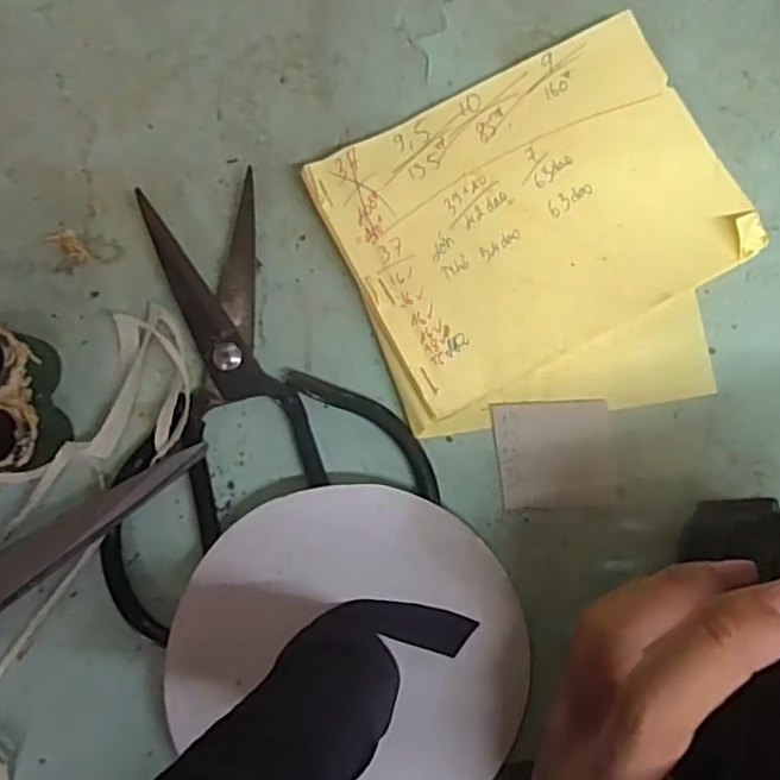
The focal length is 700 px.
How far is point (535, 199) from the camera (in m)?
0.274
